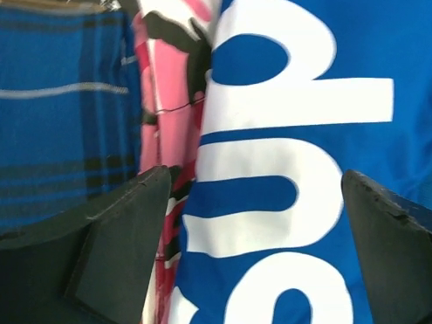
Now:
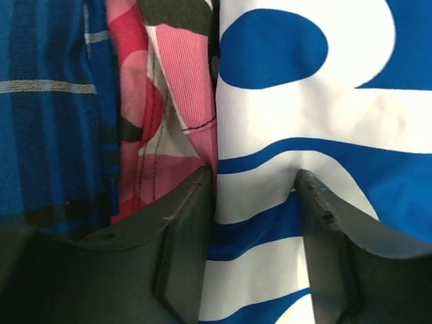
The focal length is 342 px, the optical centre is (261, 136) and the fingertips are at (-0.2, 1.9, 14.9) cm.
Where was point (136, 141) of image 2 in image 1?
[152, 124]
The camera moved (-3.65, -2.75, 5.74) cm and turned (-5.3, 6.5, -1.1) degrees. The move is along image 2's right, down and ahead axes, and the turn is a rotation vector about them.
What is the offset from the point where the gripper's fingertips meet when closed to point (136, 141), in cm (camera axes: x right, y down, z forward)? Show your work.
Match in image 1: (152, 124)
Lens distortion: small
Corrected for the turn = (152, 124) rotated by (5.3, -6.5, 1.1) degrees = (107, 88)
Disparity in y = 88 − 141 = -53 px
Pixels from centre = 88 − 136 = -48 px
Depth = (focal length × move down − pixels from centre × move ahead) / disparity = (342 × (-2.75) − (-48) × 5.74) / (-53) = (-940.5 − (-275.52)) / (-53) = -664.98 / (-53) = 12.5 cm
Right of the camera = (x − centre x) × depth / focal length = (136 − 261) × 12.5 / 342 = -4.6 cm
Down from the camera = (y − centre y) × depth / focal length = (141 − 136) × 12.5 / 342 = 0.2 cm
Offset = (right, down, depth) − fingertips = (-4.6, 0.2, 12.5) − (-0.2, 1.9, 14.9) = (-4.4, -1.7, -2.4) cm
Between the fingers? no
